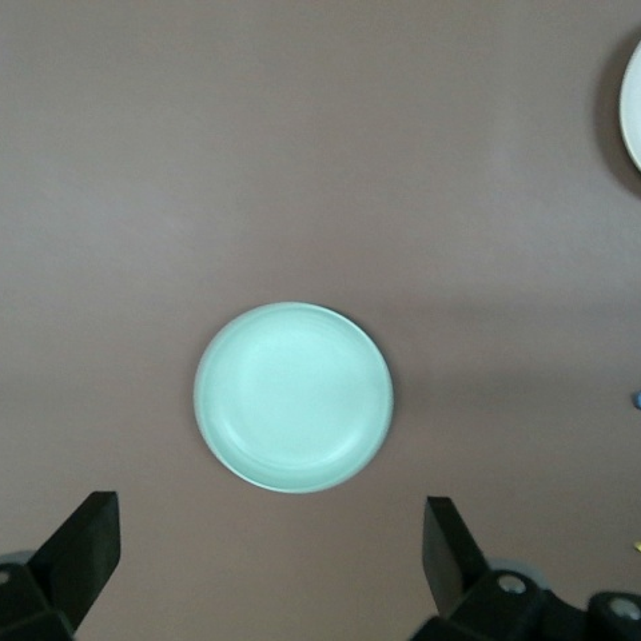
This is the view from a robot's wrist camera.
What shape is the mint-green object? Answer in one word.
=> Round
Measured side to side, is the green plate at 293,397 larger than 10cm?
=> Yes.
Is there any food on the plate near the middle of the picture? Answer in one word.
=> No
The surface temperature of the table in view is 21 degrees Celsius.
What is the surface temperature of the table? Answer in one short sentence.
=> The table's surface temperature is 21 degrees Celsius.
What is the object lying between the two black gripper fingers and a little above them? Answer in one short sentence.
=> It is a mint-green plate.
